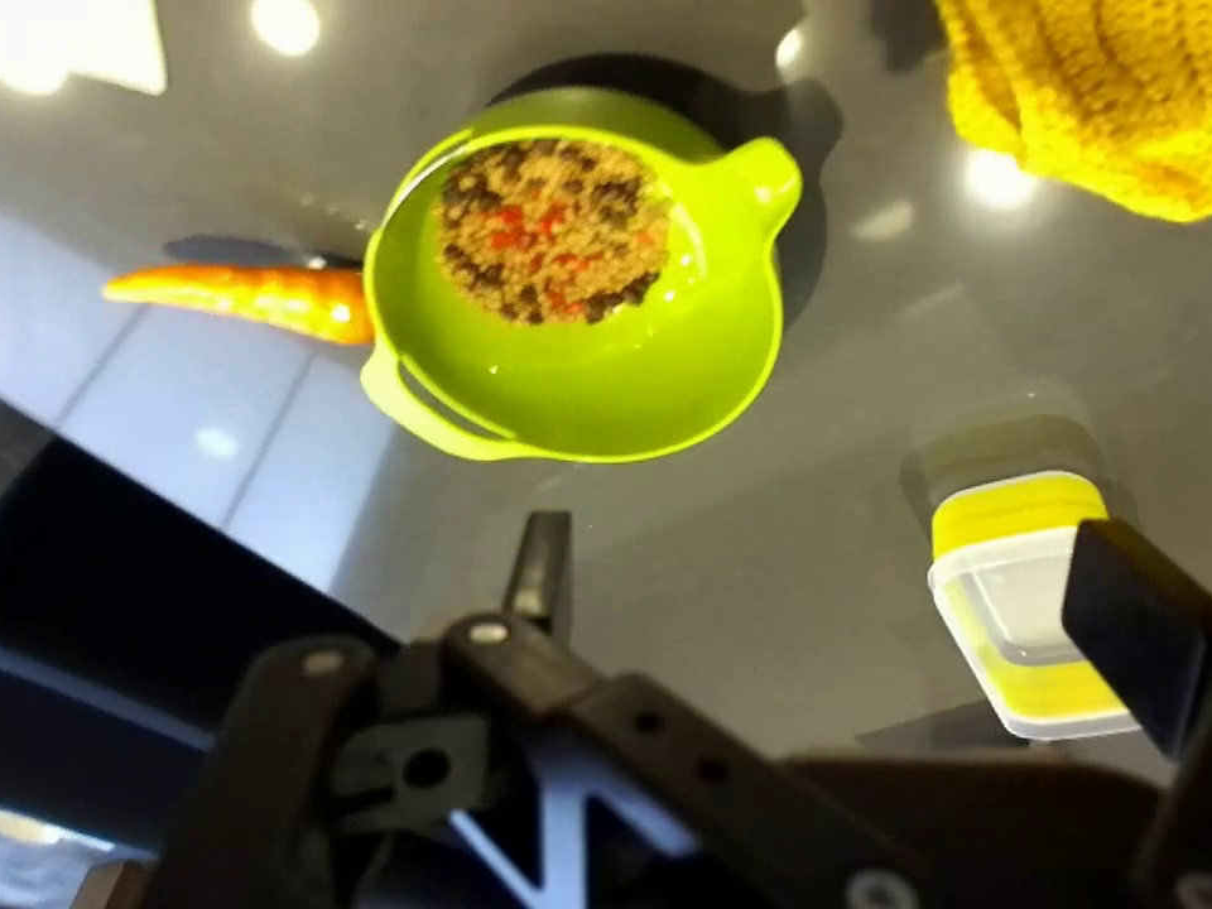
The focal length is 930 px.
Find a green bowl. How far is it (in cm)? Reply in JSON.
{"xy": [616, 389], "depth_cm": 47.4}
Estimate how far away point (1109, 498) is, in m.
0.57
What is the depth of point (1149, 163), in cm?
38.0
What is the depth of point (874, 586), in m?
0.65
